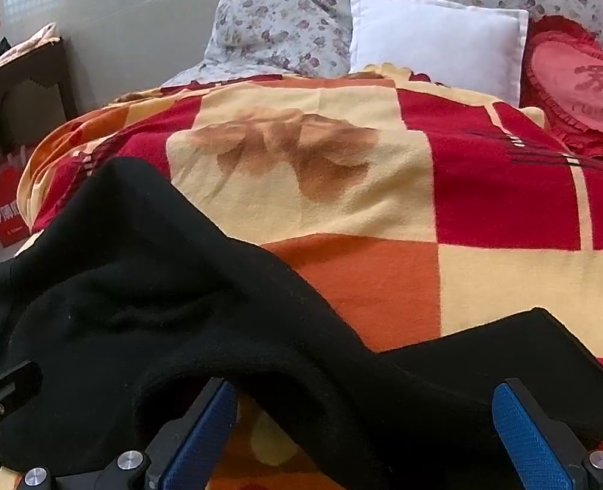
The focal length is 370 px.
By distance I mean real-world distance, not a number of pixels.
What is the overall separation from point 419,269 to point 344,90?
0.957ft

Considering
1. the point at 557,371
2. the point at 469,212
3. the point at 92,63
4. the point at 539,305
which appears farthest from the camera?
the point at 92,63

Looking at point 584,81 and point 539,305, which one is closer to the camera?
point 539,305

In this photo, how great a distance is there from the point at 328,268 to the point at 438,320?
0.288 feet

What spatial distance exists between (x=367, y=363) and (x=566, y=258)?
21.4 centimetres

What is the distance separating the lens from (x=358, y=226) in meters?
0.287

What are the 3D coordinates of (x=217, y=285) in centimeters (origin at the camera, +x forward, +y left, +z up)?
(23.6, 5.5, -2.5)

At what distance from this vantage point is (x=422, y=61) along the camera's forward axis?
66.1 centimetres

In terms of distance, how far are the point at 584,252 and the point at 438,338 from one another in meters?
0.157

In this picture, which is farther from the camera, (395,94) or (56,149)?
(56,149)

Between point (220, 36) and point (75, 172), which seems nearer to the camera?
point (75, 172)

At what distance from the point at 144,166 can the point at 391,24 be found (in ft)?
2.238

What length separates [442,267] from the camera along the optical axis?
0.839ft

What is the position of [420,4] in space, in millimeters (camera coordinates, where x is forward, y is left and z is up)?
(690, -245, 565)

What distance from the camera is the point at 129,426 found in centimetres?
18.7

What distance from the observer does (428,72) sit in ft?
2.156

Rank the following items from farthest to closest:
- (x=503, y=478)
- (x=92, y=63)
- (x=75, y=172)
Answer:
1. (x=92, y=63)
2. (x=75, y=172)
3. (x=503, y=478)

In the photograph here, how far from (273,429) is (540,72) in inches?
34.26

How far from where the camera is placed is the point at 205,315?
23.2 centimetres

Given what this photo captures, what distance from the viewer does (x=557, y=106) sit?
625 millimetres

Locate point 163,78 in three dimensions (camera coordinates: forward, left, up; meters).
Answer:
(1.351, 0.586, 0.694)

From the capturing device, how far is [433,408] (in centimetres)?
12.8

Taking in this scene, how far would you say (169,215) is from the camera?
0.226m
